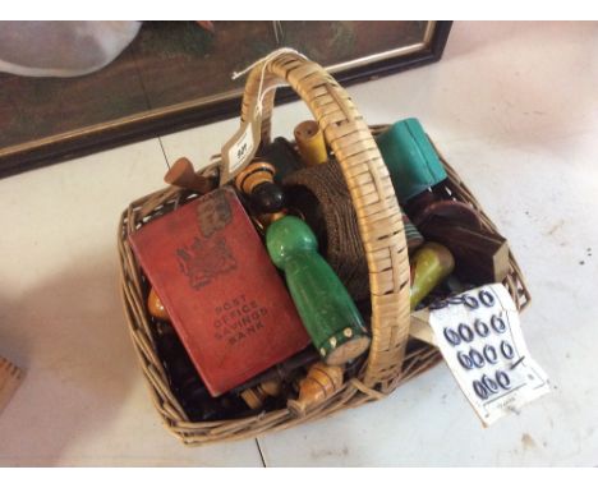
please estimate depth for the wicker basket
Report lengths in m. Reply in plain English.

0.556 m or so.

how far away is the red savings bank book from the camera in this shot
Report lengths in m. Reply in plain English.

Roughly 0.663 m from the viewpoint.

From where the camera sits, does the point at (252, 242) lie nearer than the point at (496, 201)?

yes

Please report the distance between the lens and the brown string bundle. Report lengths in m. Reply in plain English.

It's about 0.650 m away.

distance camera the green wooden skittle figure @ (317, 291)
Report lengths in m. Reply in plain English.

The depth is 0.605 m.

Please compute the straight-line distance between the red savings bank book @ (219, 290) and the wicker basket @ (375, 240). Report lengths in m. Reply in plain English.

They're about 0.168 m apart.

Which of the point at (178, 290) or the point at (63, 331) is the shorter distance from the camera? Reply in plain English.

The point at (178, 290), I think.

What distance separates the point at (496, 201) from the brown string bundle @ (331, 221) in m? Reply in plain English.

Roughly 0.320 m in a straight line.

